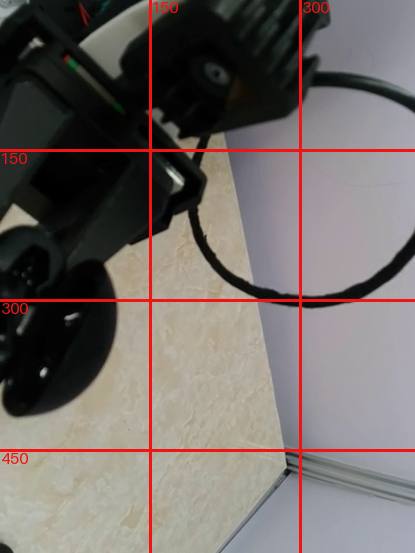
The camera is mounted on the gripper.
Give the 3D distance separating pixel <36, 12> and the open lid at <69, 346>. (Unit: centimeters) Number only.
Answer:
10.9
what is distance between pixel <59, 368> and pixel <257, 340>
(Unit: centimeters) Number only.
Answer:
61.7
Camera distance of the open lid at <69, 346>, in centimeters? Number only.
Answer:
10.4
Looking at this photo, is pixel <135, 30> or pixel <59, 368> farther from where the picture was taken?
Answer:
pixel <135, 30>
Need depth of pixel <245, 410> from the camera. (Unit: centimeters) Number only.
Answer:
68.4
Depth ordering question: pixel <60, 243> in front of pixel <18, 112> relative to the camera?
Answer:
No
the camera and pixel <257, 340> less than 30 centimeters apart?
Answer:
No
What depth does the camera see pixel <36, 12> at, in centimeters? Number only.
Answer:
12.8
